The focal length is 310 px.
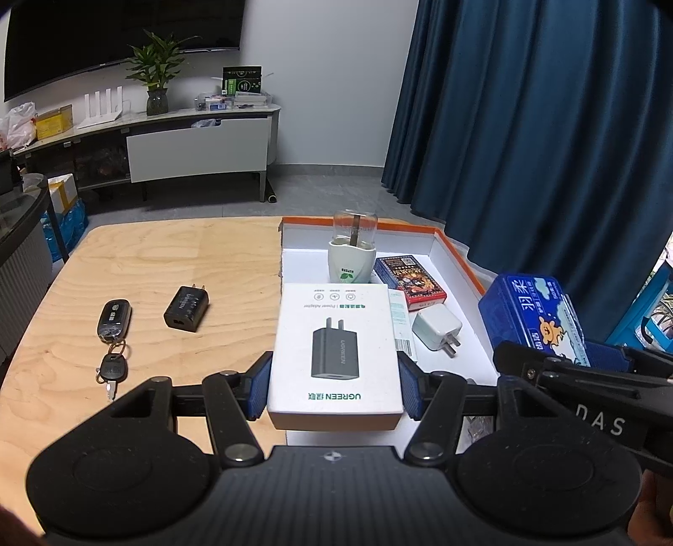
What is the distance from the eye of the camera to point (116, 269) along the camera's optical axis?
0.344m

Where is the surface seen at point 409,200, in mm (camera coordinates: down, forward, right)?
(-461, 1595, 388)

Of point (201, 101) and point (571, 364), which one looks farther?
point (201, 101)

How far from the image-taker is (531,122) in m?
0.807

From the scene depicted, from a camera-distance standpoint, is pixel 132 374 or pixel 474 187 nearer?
pixel 132 374

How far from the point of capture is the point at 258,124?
108.1cm

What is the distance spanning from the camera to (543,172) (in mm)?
846

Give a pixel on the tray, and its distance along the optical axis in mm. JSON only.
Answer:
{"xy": [458, 256], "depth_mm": 389}

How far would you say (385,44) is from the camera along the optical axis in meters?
1.261

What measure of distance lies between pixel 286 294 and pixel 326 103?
1.626m

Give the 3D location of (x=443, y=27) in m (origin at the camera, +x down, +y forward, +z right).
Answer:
(-1.201, 1.010, 0.494)

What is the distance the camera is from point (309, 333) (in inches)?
5.71

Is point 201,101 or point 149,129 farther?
point 201,101

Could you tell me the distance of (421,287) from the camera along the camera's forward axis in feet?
1.188

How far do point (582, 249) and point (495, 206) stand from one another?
14.89 inches

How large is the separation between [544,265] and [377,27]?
54.60 inches

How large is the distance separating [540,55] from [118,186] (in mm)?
2019

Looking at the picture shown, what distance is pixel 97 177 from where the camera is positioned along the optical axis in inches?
41.12

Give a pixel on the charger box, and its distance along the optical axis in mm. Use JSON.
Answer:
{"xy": [336, 353], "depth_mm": 137}
